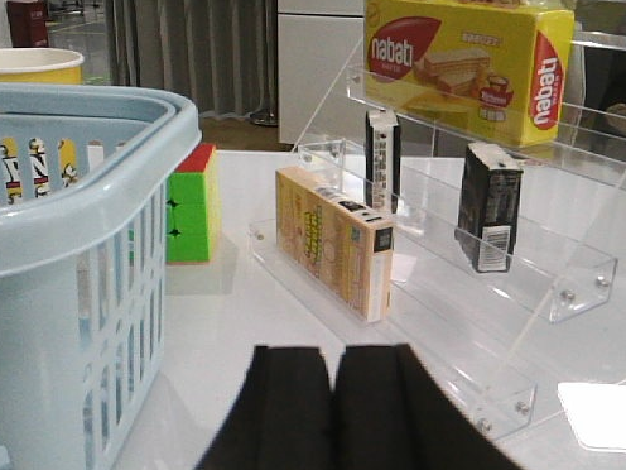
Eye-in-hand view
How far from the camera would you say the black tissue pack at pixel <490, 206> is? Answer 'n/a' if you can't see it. about 390 millimeters
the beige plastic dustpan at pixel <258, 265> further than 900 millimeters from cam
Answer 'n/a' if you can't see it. n/a
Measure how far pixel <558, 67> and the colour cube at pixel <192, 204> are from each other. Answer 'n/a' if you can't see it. about 321 millimeters
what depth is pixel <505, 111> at about 441 millimeters
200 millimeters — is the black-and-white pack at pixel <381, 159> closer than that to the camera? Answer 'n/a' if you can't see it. nope
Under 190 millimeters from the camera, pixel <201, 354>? nope
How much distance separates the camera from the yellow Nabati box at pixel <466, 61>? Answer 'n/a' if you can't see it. about 462 millimeters
